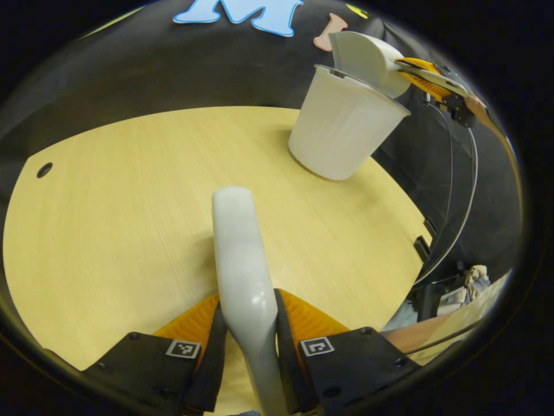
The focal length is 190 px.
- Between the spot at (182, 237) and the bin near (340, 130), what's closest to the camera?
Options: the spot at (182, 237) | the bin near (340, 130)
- the spot at (182, 237)
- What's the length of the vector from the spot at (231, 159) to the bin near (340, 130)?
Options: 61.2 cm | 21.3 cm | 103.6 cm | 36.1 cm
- 21.3 cm
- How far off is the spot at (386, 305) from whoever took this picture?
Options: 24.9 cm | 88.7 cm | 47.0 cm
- 24.9 cm
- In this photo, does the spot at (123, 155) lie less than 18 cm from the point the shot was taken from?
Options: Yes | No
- No
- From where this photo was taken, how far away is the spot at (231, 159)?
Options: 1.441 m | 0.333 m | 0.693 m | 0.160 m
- 0.333 m
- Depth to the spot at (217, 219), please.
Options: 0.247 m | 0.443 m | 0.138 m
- 0.138 m
